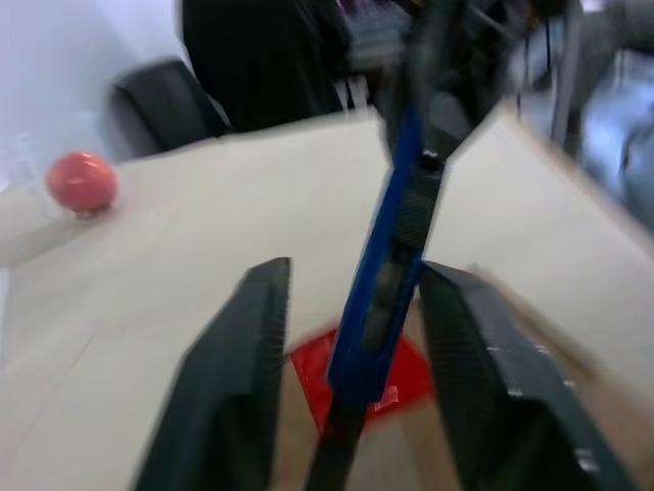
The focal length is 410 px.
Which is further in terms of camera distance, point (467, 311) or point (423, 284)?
point (423, 284)

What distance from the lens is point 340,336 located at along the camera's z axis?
0.10 meters

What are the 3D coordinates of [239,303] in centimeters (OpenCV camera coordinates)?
(-1.8, 1.2, 8.3)

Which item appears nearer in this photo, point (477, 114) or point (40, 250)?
point (477, 114)

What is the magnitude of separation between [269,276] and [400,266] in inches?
1.25

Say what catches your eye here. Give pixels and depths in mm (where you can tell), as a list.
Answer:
- tape (389, 397)
- cutter (393, 256): 99 mm

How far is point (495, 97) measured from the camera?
0.393ft

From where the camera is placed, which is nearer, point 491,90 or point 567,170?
point 491,90

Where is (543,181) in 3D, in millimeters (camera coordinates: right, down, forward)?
(209, -63, 385)

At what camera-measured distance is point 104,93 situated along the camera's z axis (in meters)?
0.88

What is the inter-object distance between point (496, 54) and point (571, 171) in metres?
0.33

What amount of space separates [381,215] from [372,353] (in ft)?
0.11

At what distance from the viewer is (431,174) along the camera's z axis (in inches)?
4.24

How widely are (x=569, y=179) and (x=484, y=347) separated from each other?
384 mm

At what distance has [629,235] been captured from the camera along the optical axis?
0.30 metres

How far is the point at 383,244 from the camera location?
0.10 meters

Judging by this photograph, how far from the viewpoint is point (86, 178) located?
45.3cm

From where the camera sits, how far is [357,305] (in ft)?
0.32
